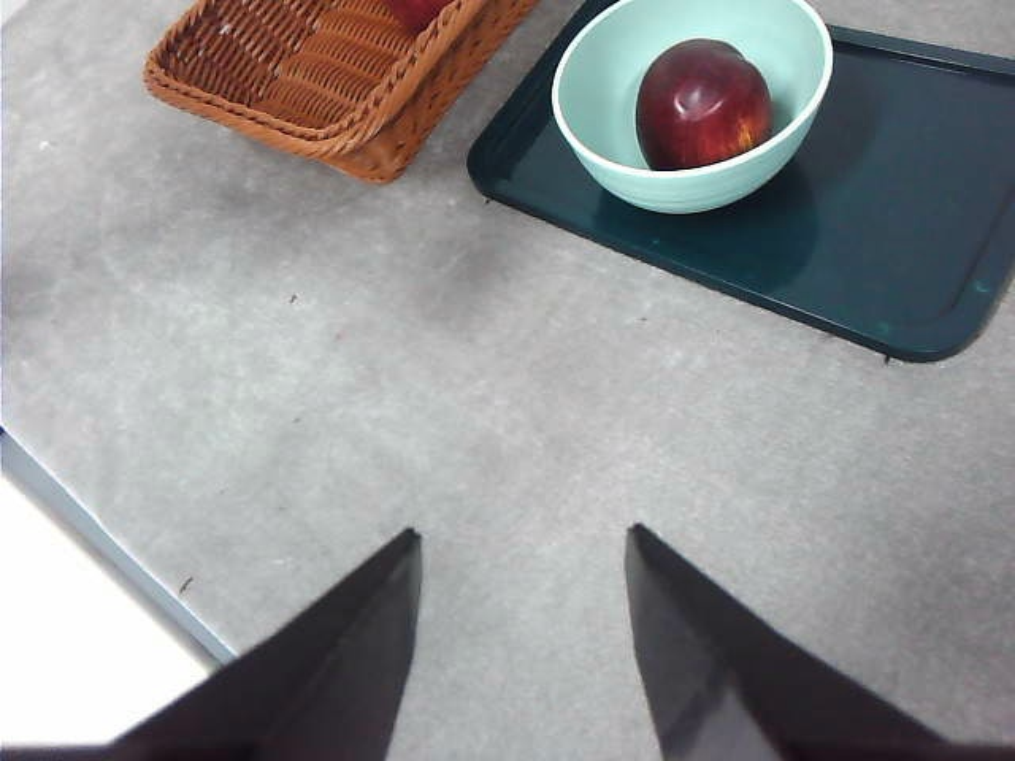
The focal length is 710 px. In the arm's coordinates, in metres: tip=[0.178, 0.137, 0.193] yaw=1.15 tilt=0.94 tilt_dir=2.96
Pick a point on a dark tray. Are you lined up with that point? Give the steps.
Dark tray: at (879, 241)
Going straight down, the gripper lands at: (666, 686)
Error right in the picture: about 0.112 m
Error up in the picture: about 0.176 m
Picture right, in the arm's axes = (cos(yaw), sin(yaw)) = (cos(1.15), sin(1.15)) = (0.408, 0.913)
Picture up, in the arm's axes = (-sin(yaw), cos(yaw)) = (-0.913, 0.408)
Move = error right * picture right + error up * picture up = 0.112 * (0.408, 0.913) + 0.176 * (-0.913, 0.408) = (-0.115, 0.174) m
Target = tip + move = (0.178, 0.137) + (-0.115, 0.174) = (0.063, 0.311) m
Distance to move = sqrt((-0.115)^2 + 0.174^2) = 0.209 m
Lined up (within 0.02 m)? 0.209 >= 0.02, so no
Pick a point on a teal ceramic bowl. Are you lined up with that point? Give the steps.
Teal ceramic bowl: at (781, 35)
Going straight down, the gripper lands at: (666, 686)
Error right in the picture: about 0.086 m
Error up in the picture: about 0.268 m
Picture right, in the arm's axes = (cos(yaw), sin(yaw)) = (cos(1.15), sin(1.15)) = (0.408, 0.913)
Picture up, in the arm's axes = (-sin(yaw), cos(yaw)) = (-0.913, 0.408)
Move = error right * picture right + error up * picture up = 0.086 * (0.408, 0.913) + 0.268 * (-0.913, 0.408) = (-0.210, 0.188) m
Target = tip + move = (0.178, 0.137) + (-0.210, 0.188) = (-0.032, 0.325) m
Distance to move = sqrt((-0.210)^2 + 0.188^2) = 0.282 m
Lined up (within 0.02 m)? 0.282 >= 0.02, so no
